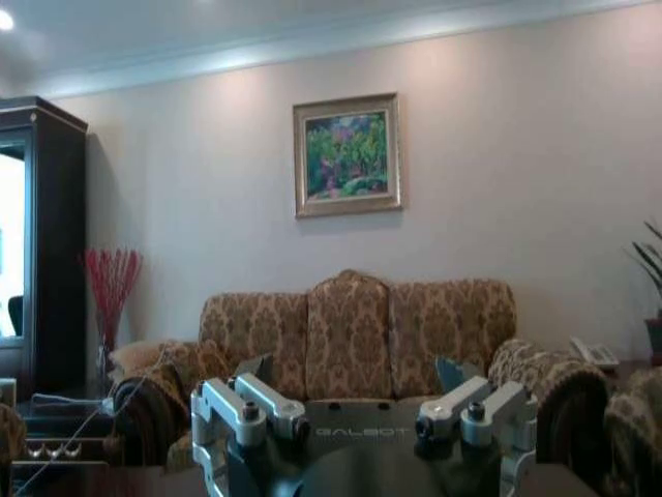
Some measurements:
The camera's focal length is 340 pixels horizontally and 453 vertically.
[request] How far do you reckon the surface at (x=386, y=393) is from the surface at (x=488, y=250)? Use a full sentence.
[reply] The estimated distance from the surface at (x=488, y=250) to the surface at (x=386, y=393) is 1.04 meters.
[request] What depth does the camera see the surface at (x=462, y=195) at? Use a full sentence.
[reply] The surface at (x=462, y=195) sits 2.35 meters from the camera.
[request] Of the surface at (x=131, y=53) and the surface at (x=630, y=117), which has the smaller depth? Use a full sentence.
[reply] Looking at the surface at (x=131, y=53) and the surface at (x=630, y=117), what sits nearer the lens is the surface at (x=630, y=117).
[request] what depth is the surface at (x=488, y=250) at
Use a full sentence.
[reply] The camera sees the surface at (x=488, y=250) at a depth of 2.30 meters.
